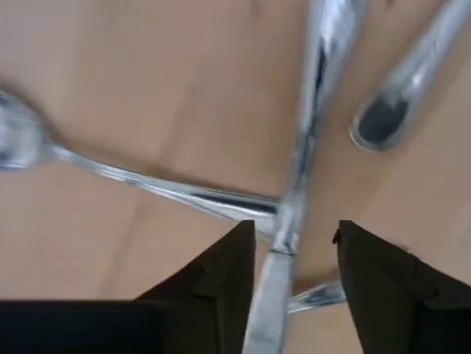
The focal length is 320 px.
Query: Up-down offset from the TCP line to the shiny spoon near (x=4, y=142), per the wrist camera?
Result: Offset is 2.4 centimetres up.
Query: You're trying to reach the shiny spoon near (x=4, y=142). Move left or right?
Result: I'm going with left.
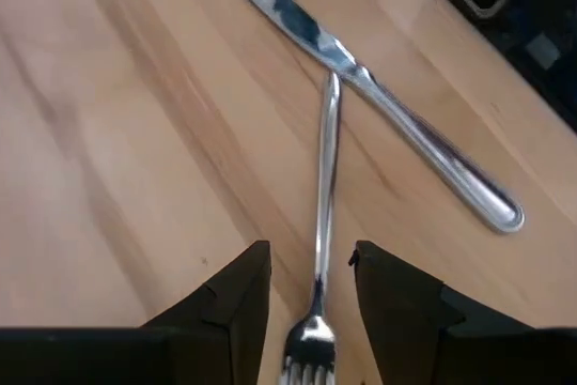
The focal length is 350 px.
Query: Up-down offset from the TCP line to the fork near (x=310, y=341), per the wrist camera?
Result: Offset is 4.7 centimetres down.
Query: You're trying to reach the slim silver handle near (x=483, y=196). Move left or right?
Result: I'm going with right.
